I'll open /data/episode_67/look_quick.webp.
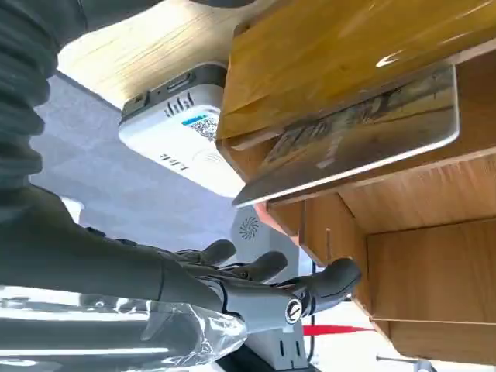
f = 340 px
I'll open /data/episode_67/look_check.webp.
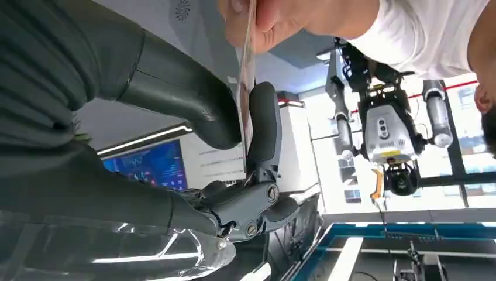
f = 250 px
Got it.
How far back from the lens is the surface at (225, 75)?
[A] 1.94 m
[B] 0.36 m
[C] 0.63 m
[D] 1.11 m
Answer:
D
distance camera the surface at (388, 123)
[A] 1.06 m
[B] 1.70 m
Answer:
B
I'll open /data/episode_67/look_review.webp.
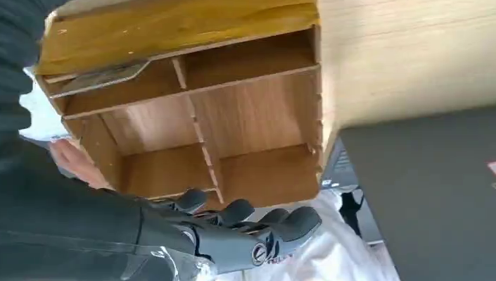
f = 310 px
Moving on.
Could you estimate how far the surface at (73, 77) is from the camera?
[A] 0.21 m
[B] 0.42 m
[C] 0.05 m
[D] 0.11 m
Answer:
A
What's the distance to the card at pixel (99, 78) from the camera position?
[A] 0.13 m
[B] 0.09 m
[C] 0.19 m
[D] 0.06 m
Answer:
C
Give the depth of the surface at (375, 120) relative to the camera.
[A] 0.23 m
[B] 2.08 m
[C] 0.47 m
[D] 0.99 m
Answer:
C
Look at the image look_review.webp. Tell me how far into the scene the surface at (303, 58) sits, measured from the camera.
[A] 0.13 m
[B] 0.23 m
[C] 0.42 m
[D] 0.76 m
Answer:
B
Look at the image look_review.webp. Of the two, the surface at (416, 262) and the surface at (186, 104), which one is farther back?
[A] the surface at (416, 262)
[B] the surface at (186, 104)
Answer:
A
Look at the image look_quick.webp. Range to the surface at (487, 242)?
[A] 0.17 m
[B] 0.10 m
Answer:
A
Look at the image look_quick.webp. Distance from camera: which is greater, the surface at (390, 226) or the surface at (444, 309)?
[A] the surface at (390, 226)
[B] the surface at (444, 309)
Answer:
A
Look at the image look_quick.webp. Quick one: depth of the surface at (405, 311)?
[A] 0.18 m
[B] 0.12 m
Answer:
A
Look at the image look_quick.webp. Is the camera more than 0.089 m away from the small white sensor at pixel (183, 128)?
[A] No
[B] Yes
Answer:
B
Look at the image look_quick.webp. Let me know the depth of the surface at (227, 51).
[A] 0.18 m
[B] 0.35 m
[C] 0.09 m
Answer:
A
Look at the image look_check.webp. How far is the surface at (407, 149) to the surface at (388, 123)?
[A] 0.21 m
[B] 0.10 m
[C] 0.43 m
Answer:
A
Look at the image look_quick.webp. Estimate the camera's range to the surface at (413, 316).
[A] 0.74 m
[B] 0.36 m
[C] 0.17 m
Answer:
C
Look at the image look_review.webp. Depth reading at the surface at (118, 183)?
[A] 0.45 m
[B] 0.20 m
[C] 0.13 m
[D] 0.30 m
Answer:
D
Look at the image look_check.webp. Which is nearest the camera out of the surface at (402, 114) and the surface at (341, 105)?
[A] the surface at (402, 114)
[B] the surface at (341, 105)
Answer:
A
